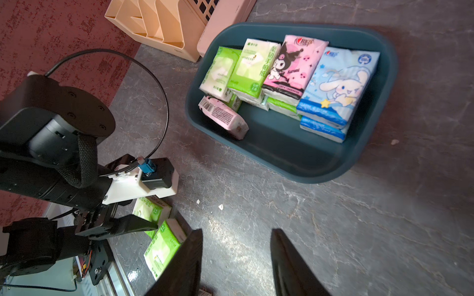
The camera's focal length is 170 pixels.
need to line up on the barcoded pink packet at column 214, row 109, how much each way
Report lengths in cm. -> You'd go 3.1cm left and 2.1cm up.
The dark teal storage box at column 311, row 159: nearer than 7cm to the end effector's fingertips? True or false? -> false
Need the left-right offset of the green packet at column 170, row 236 wrt the fingertips. Report lengths in cm. -> About 10.5cm left.
how far do I still have to push forward to be even with the barcoded pink packet at column 214, row 109
Report lengths in cm. -> 18.3cm ahead.
